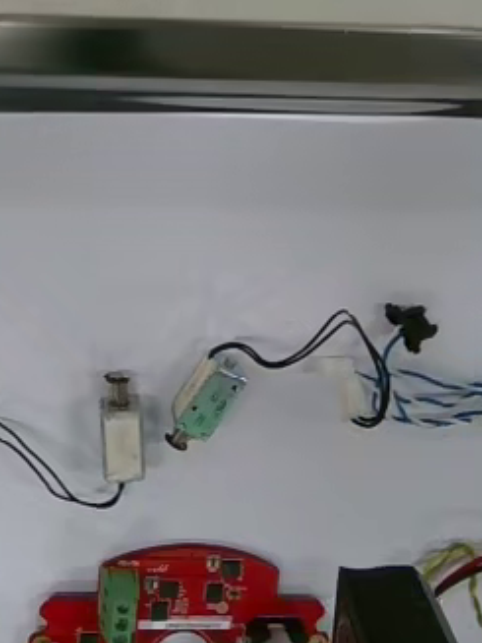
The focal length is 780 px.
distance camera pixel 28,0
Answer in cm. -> Pixel 28,0 sits about 17.0 centimetres away.
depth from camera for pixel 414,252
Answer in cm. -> About 21.3 centimetres from the camera.
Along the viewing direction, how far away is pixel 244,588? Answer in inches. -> Maybe 9.6 inches.
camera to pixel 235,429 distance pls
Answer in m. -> That's 0.224 metres.
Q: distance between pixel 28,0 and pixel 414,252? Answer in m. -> Roughly 0.119 metres in a straight line.
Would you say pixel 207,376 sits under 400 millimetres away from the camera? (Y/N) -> Y
